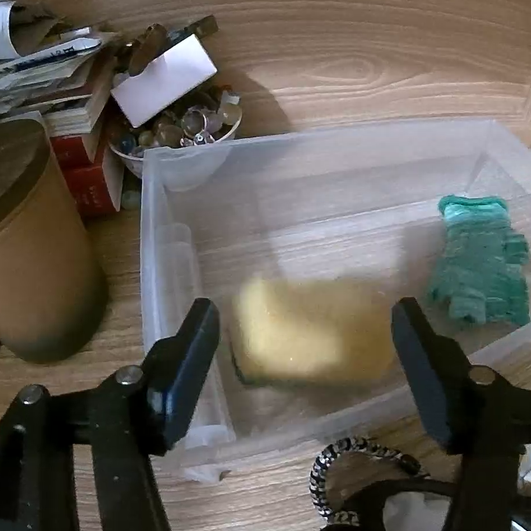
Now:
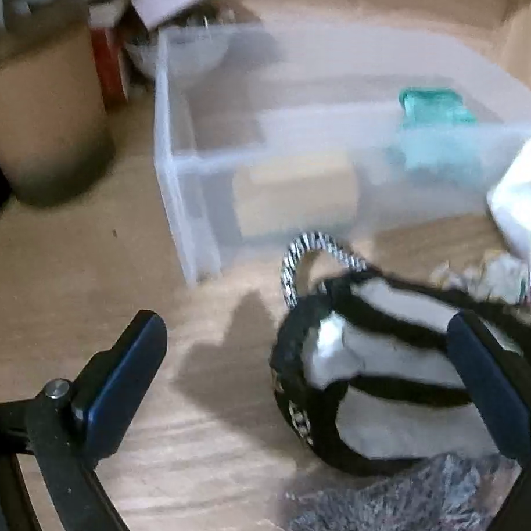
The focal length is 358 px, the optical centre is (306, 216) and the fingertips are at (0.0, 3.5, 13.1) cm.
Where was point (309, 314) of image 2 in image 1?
out of view
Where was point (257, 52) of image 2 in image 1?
[266, 155]
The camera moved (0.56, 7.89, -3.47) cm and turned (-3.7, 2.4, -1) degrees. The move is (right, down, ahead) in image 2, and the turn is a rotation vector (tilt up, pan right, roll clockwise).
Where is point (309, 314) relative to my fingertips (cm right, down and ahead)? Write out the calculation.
Same point in image 1: out of view, so can't triangulate
Depth ≈ 12.8 cm
Right of the camera = (x - centre x) × depth / focal length = (309 - 306) × 12.8 / 358 = 0.1 cm
Down from the camera = (y - centre y) × depth / focal length = (314 - 216) × 12.8 / 358 = 3.5 cm
Offset = (right, down, depth) - fingertips = (0.1, 3.5, 12.8) - (0.0, 3.5, 13.1) = (0.1, 0.0, -0.3) cm
If I closed now, would that point be between the fingertips? yes
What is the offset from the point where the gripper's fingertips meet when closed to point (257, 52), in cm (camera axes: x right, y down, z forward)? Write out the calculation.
Same point in image 1: (266, 155)
Lens distortion: too large to triangulate
Depth ≈ 24.6 cm
Right of the camera ≈ -3.7 cm
Down from the camera ≈ -12.2 cm
Offset = (right, down, depth) - fingertips = (-3.7, -12.2, 24.6) - (0.0, 3.5, 13.1) = (-3.7, -15.7, 11.5) cm
If I closed now, would that point be between the fingertips? no
